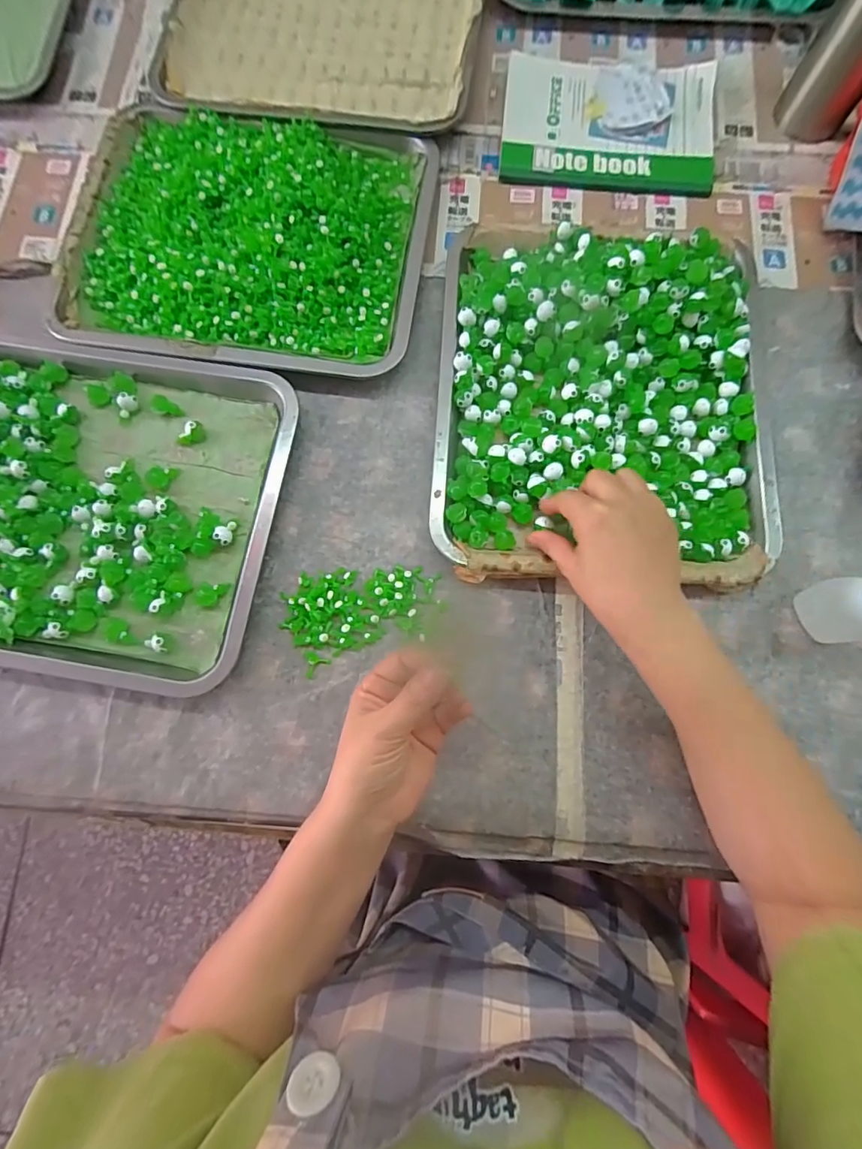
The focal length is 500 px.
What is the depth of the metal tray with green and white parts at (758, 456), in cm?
39.2
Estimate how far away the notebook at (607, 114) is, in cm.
47.2
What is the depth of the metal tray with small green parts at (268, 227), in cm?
43.3
